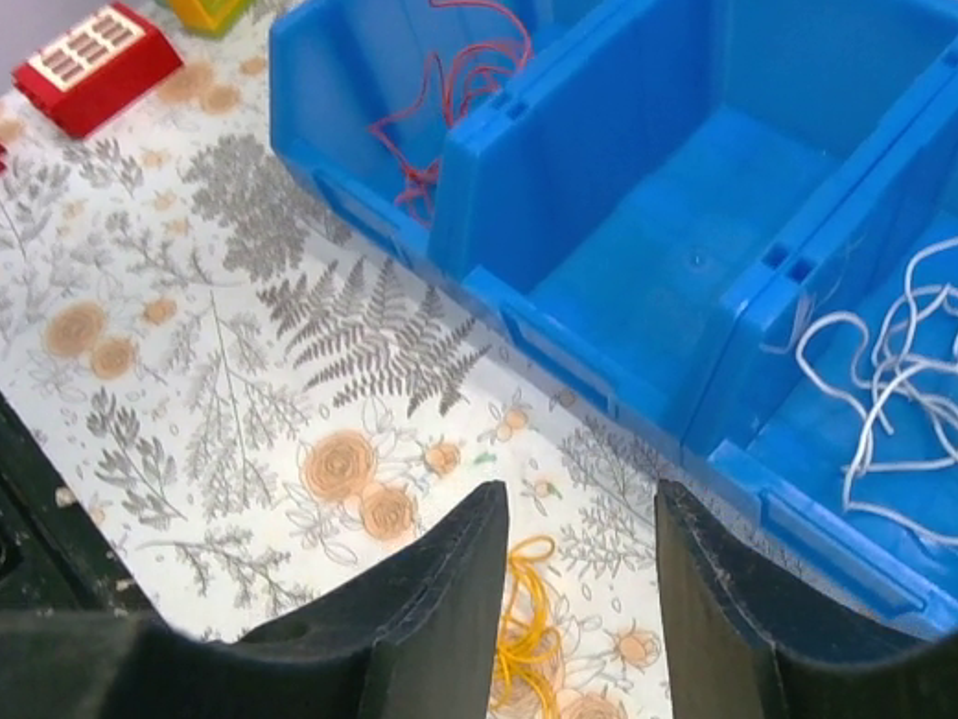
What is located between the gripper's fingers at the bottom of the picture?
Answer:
A tangled yellow-orange cord
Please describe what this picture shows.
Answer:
A dark two-fingered gripper is positioned above a surface printed with plants and flowers, near blue compartments holding red and white cords, with a yellow-orange cord and some colourful objects also on the surface.
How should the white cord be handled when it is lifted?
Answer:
Grip it gently and lift slowly, avoiding snags.
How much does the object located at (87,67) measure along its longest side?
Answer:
10.1 cm end to end.
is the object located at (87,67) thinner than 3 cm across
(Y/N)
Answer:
N.
